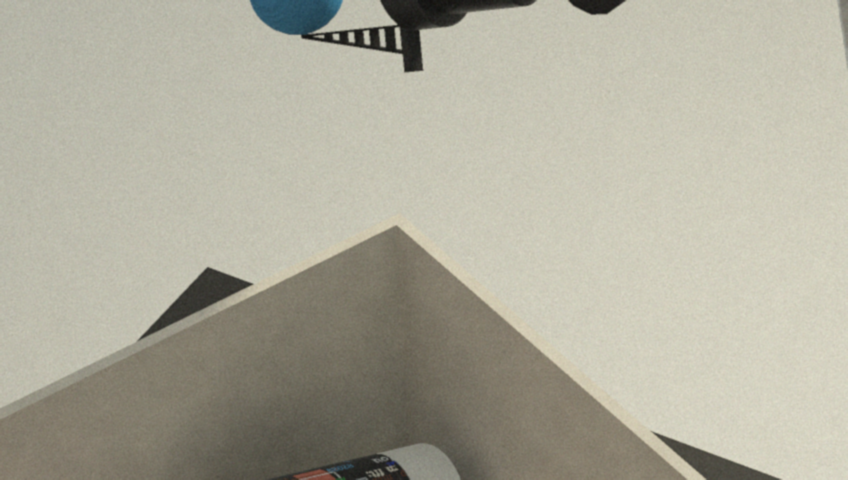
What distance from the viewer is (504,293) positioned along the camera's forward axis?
3090 millimetres

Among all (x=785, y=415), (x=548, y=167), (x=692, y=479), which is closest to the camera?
(x=692, y=479)

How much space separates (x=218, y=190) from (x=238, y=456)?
168.5cm

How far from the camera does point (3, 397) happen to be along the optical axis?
9.744 ft

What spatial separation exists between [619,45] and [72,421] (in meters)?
2.114

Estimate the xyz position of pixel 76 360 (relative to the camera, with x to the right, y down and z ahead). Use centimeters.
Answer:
(-44.4, 15.4, 301.7)

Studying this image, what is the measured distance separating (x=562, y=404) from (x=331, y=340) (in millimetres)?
192

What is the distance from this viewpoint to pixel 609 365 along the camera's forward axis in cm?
298.1

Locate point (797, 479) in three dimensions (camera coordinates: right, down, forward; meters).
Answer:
(0.447, 0.286, 2.822)

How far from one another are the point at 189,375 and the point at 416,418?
8.39 inches

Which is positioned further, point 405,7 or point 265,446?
point 265,446

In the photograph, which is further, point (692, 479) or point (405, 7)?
point (405, 7)

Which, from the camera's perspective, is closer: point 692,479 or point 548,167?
point 692,479

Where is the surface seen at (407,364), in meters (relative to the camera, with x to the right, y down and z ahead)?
(-0.012, 0.087, 1.656)

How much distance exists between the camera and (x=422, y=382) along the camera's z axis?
1647mm

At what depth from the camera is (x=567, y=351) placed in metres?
3.003

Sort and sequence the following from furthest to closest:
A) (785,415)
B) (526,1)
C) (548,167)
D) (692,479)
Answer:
(548,167)
(785,415)
(526,1)
(692,479)

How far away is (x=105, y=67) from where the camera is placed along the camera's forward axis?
11.469 ft

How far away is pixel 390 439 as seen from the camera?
1699 millimetres

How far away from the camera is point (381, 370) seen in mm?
1650

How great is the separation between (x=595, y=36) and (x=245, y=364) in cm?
203.1

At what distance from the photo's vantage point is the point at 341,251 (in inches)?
61.36

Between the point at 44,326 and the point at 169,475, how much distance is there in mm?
1531
